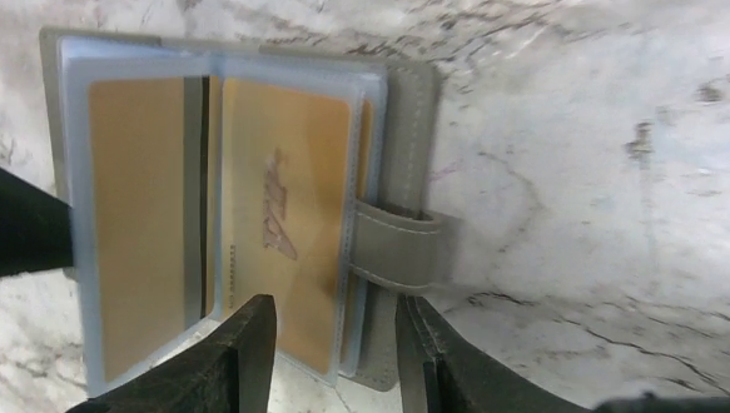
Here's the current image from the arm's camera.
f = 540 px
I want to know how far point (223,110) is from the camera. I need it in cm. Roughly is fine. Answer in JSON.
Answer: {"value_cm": 17}
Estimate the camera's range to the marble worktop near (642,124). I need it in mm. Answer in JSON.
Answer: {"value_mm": 129}
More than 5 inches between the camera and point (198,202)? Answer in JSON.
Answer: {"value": true}
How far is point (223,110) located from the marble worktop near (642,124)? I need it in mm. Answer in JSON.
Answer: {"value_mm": 119}
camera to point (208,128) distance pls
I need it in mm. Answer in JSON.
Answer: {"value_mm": 174}
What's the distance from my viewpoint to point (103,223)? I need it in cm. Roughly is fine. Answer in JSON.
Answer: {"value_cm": 14}
